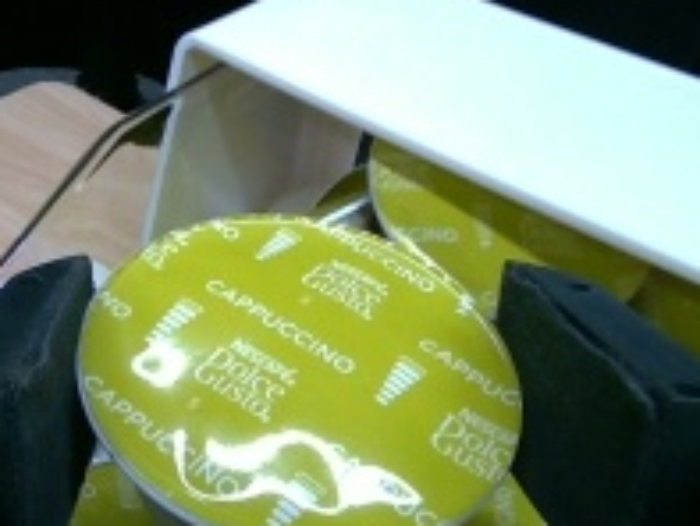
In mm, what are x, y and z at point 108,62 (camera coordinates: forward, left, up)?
(1386, 446, 371)

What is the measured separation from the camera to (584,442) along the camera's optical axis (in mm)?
82

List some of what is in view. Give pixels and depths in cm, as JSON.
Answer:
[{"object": "yellow-green coffee capsule", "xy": [286, 382], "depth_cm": 8.3}, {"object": "white box", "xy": [616, 133], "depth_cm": 14.7}]

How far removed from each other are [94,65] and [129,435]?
144.5 cm

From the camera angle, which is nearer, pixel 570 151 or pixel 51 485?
pixel 51 485

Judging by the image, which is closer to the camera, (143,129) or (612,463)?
(612,463)

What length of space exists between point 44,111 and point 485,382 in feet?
1.728

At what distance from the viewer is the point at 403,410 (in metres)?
0.083

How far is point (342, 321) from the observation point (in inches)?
3.54

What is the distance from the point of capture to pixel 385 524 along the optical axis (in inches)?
2.87

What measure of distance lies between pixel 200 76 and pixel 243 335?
7.9cm

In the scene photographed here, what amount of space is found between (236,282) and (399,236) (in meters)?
0.050

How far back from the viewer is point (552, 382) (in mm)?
88

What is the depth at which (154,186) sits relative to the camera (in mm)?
155

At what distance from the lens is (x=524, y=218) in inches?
5.49

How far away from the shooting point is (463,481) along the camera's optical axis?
78 mm

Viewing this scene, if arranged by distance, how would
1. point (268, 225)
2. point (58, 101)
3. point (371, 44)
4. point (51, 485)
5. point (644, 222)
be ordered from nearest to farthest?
point (51, 485) < point (268, 225) < point (644, 222) < point (371, 44) < point (58, 101)

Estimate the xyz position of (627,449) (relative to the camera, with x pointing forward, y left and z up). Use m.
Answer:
(0.076, -0.025, -0.017)
